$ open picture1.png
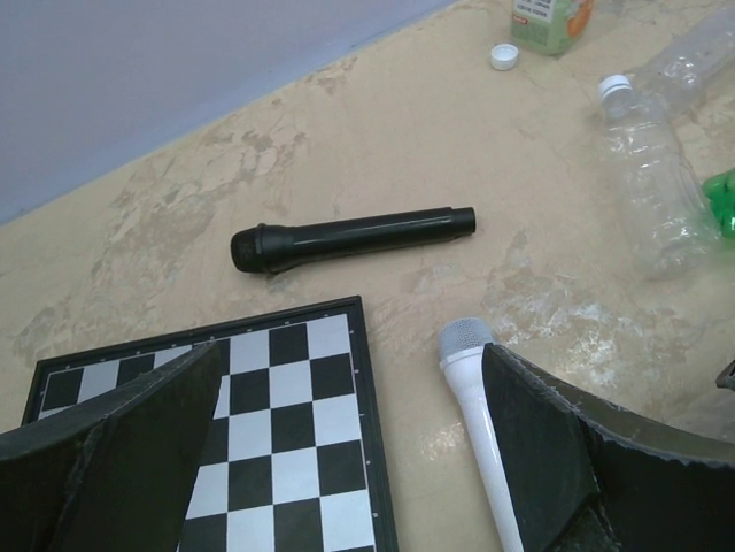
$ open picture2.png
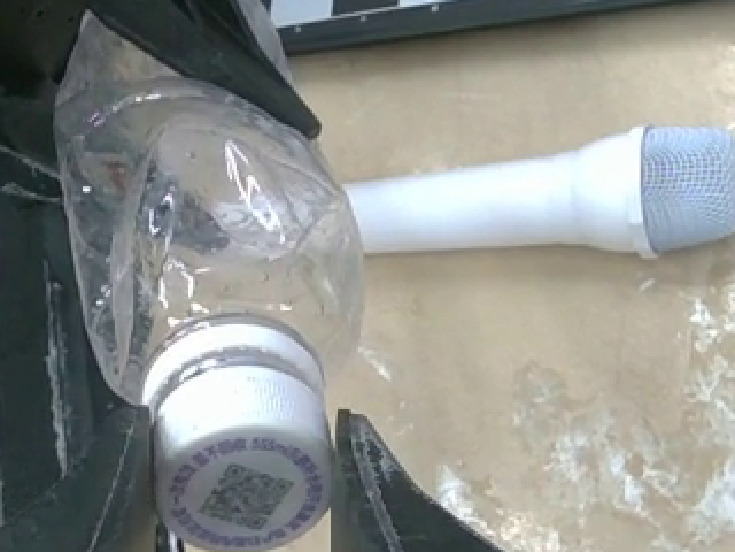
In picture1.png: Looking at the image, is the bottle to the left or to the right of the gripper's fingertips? Right.
